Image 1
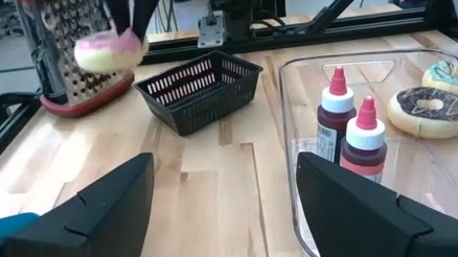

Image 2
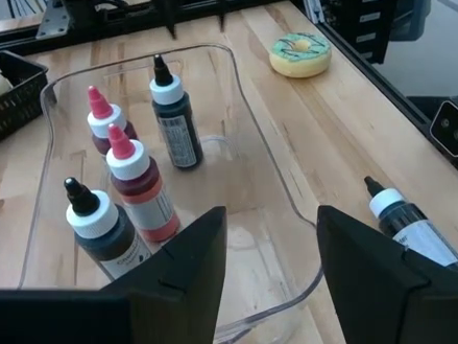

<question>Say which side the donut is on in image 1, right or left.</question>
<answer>left</answer>
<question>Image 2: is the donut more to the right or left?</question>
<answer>right</answer>
